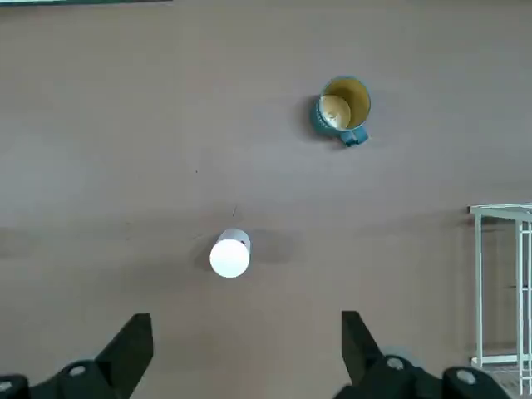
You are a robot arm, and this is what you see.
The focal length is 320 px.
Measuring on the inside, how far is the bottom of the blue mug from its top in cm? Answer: 8.3 centimeters
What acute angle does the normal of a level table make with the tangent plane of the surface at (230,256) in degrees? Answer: 89°
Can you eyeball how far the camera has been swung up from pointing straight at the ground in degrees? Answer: 3°
